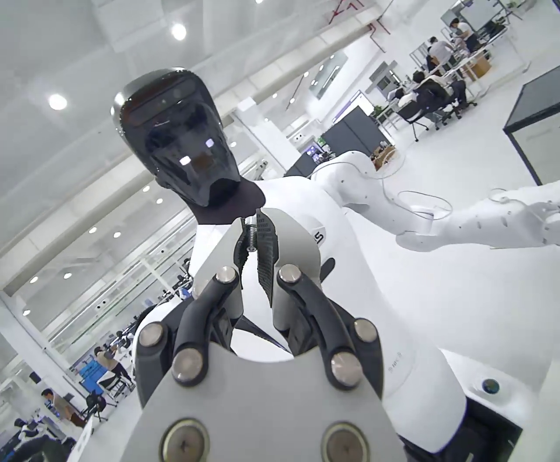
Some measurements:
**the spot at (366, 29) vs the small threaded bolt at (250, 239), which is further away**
The spot at (366, 29)

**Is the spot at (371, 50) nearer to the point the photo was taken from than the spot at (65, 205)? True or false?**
False

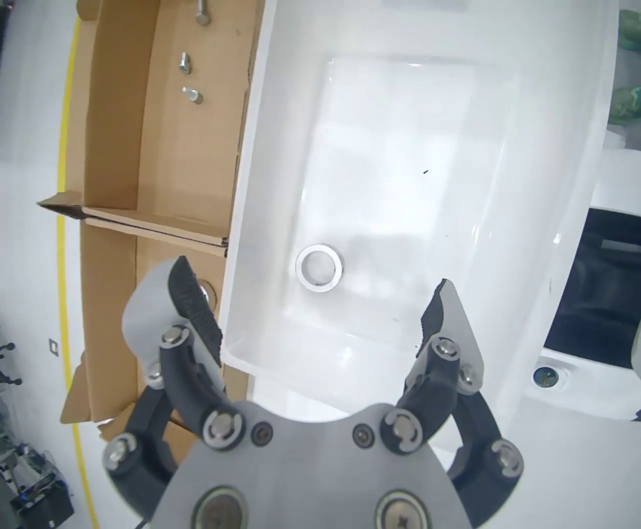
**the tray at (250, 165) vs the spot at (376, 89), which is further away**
The spot at (376, 89)

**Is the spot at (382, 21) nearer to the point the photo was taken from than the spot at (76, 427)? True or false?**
True

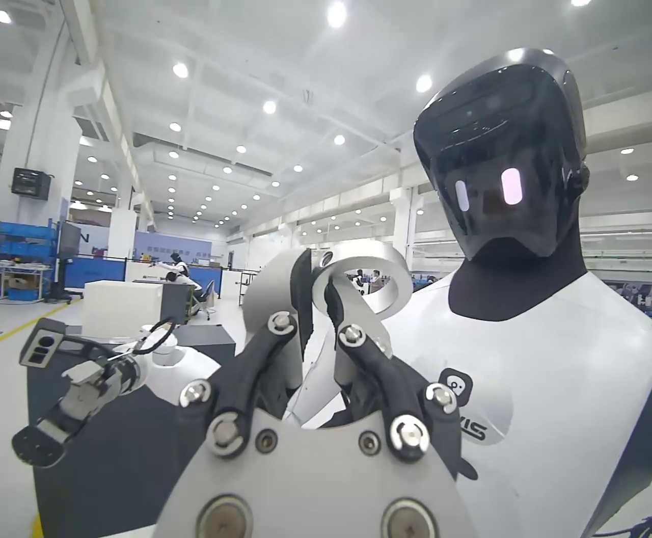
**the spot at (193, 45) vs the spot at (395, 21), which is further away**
The spot at (193, 45)

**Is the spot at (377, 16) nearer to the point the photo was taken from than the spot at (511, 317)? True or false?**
False

